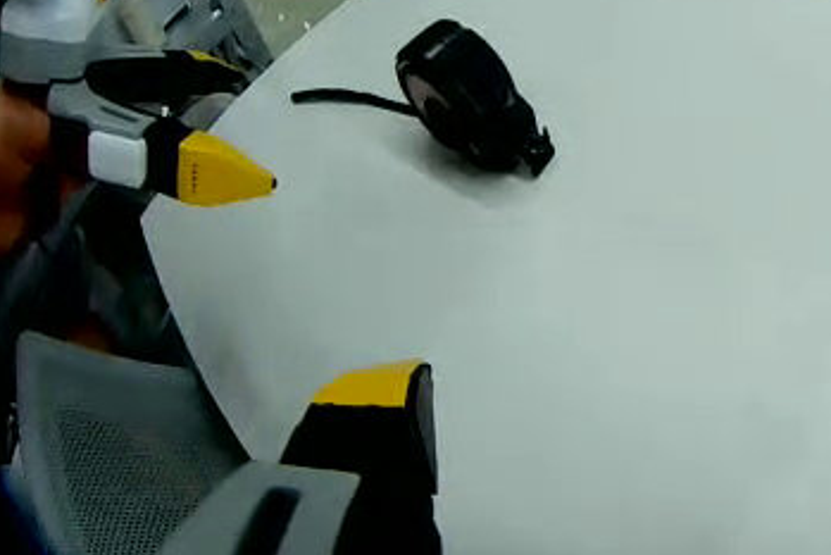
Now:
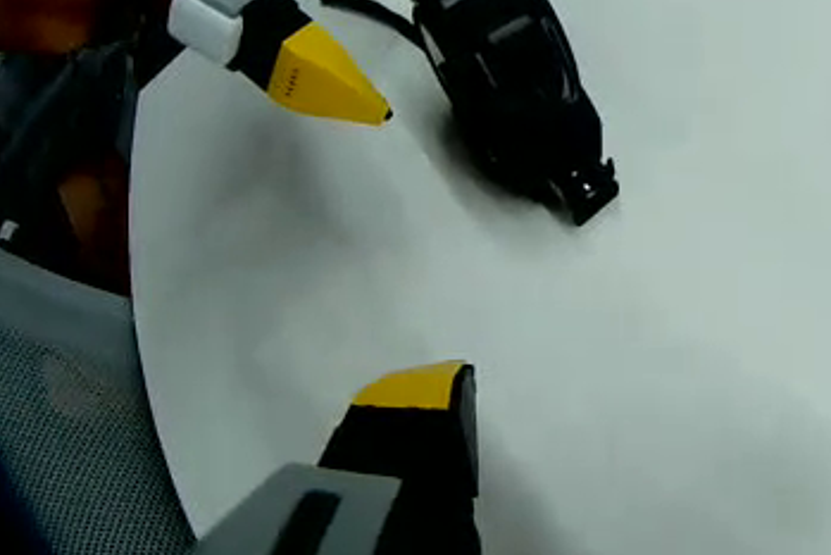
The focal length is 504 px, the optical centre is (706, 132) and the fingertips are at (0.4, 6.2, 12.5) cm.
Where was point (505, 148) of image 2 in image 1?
[482, 138]
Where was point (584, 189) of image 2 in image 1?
[532, 152]
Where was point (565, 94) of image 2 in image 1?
[507, 101]
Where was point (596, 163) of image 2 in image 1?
[536, 135]
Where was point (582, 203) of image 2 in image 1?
[534, 160]
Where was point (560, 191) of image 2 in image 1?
[521, 158]
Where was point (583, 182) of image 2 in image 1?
[531, 149]
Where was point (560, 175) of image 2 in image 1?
[518, 149]
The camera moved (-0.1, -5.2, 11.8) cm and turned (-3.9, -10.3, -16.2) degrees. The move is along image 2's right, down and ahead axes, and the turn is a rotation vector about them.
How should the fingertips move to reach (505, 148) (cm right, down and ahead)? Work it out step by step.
Match in image 1: (482, 138)
Lens distortion: too large to triangulate
Depth ~ 17.8 cm
Right of the camera ~ -7.5 cm
Down from the camera ~ 0.6 cm
Offset = (right, down, depth) - fingertips = (-7.5, 0.6, 17.8) - (0.4, 6.2, 12.5) = (-7.9, -5.6, 5.3) cm
Between the fingers? no
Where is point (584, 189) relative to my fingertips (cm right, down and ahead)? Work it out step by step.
Match in image 1: (532, 152)
Lens distortion: small
With the camera's turn undone = (532, 152) rotated by (3.9, 10.3, 16.2) degrees = (633, 83)
Parallax in y = 83 - 189 = -106 px
Pixels from centre = 83 - 132 = -49 px
Depth = (focal length * move down - pixels from centre * move ahead) / parallax = (504 * (-5.2) - (-49) * 11.8) / (-106) = (-2620.8 - (-578.2)) / (-106) = -2042.6 / (-106) = 19.3 cm
Right of the camera = (x - centre x) * depth / focal length = (584 - 706) * 19.3 / 504 = -4.7 cm
Down from the camera = (y - centre y) * depth / focal length = (189 - 132) * 19.3 / 504 = 2.2 cm
Offset = (right, down, depth) - fingertips = (-4.7, 2.2, 19.3) - (0.4, 6.2, 12.5) = (-5.1, -4.0, 6.8) cm
Between the fingers? no
